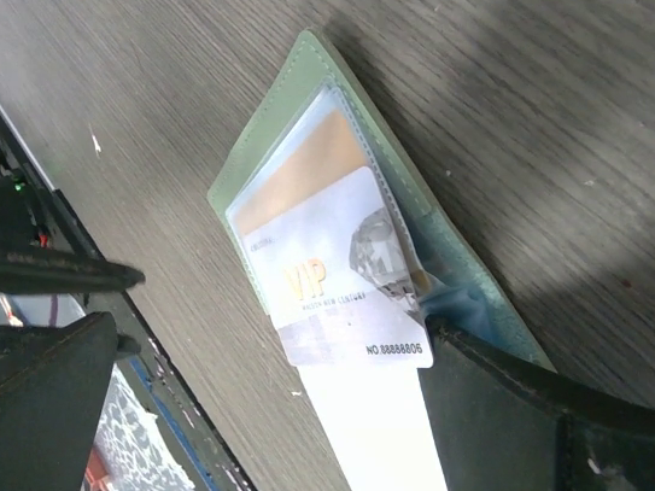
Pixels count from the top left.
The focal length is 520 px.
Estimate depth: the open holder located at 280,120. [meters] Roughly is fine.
0.16 meters.

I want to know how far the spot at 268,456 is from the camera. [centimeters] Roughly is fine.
28 centimeters.

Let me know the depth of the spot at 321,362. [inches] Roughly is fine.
7 inches.

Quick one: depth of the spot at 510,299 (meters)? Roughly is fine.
0.13 meters.

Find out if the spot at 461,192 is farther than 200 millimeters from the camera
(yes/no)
No.

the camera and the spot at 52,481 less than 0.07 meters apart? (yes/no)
No.

